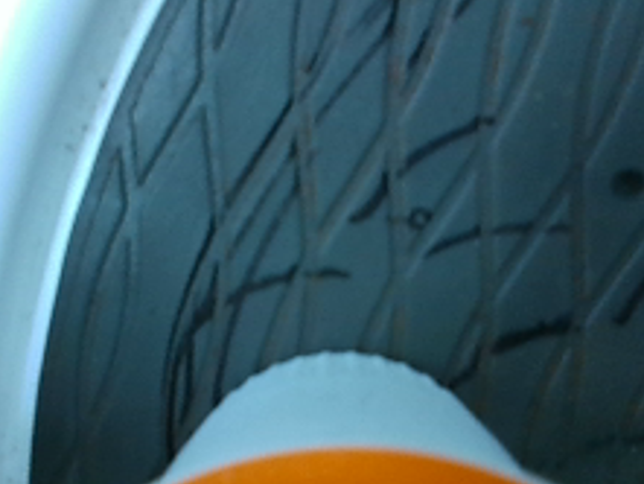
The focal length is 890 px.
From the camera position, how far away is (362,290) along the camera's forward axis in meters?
0.097

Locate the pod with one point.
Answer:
[336,427]

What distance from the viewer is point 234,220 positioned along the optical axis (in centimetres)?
9.6

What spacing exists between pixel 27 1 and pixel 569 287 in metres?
0.062

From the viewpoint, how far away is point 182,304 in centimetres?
9.8

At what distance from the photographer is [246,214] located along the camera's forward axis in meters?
0.096

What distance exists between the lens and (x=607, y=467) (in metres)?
0.100

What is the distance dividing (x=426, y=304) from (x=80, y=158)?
0.040m

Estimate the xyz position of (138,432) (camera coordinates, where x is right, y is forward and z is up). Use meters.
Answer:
(-0.021, 0.102, -0.022)

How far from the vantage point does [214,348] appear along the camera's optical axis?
0.099 meters

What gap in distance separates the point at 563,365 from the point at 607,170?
2.2 centimetres

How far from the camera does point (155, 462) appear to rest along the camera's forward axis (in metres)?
0.102

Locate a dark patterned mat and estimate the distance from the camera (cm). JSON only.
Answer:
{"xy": [482, 150], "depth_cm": 9.4}

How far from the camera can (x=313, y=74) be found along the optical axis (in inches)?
3.66

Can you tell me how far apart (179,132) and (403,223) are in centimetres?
2.6

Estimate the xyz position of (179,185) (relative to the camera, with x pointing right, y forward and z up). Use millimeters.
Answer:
(-15, 96, 6)
